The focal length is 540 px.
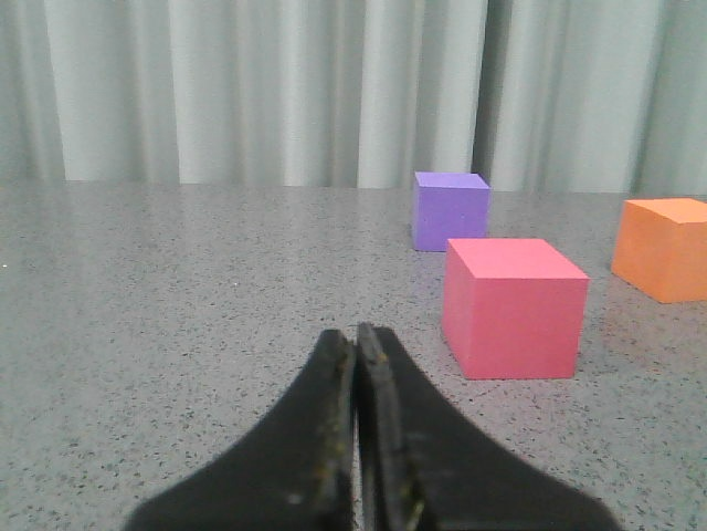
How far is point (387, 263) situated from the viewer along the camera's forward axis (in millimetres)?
453

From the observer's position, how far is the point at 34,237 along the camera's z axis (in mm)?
494

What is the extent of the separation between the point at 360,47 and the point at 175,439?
21.67 inches

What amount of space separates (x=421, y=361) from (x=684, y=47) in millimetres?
619

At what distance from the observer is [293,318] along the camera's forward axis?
358 millimetres

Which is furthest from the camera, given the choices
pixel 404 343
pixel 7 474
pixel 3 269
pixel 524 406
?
pixel 3 269

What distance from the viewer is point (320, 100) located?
69.5 centimetres

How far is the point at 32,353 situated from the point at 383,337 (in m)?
0.280

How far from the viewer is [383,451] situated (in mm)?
77

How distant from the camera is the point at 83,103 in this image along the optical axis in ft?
2.200

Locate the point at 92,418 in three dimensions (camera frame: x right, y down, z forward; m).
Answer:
(-0.124, 0.084, 0.258)

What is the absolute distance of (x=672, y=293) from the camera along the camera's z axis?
1.295 feet

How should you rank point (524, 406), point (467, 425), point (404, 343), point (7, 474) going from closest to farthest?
point (467, 425) < point (7, 474) < point (524, 406) < point (404, 343)

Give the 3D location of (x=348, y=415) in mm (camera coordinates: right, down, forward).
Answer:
(-1, 28, 89)

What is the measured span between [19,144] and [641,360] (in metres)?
0.744

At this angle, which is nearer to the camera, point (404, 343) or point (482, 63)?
point (404, 343)

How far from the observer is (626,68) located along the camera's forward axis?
0.672m

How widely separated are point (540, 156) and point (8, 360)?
651 mm

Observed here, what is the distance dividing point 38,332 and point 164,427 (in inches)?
5.30

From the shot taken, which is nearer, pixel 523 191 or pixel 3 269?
pixel 3 269

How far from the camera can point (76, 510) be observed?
0.207 m

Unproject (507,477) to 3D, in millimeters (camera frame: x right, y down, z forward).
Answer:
(18, 27, 63)

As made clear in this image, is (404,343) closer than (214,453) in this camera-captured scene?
No
